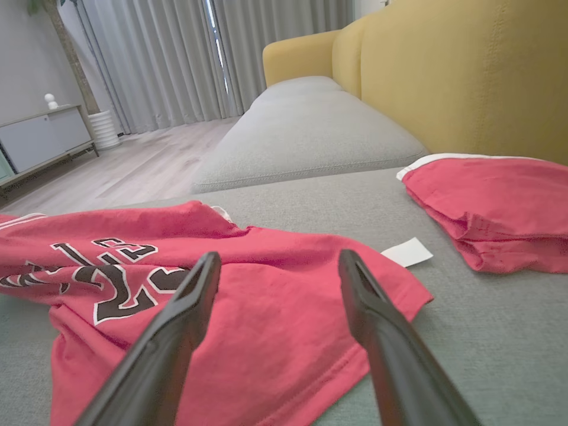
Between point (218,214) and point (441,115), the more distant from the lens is point (441,115).
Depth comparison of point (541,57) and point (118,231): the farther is point (541,57).
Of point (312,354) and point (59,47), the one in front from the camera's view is point (312,354).
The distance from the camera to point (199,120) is 372.0 centimetres.
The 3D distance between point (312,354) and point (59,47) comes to 401.4 centimetres.
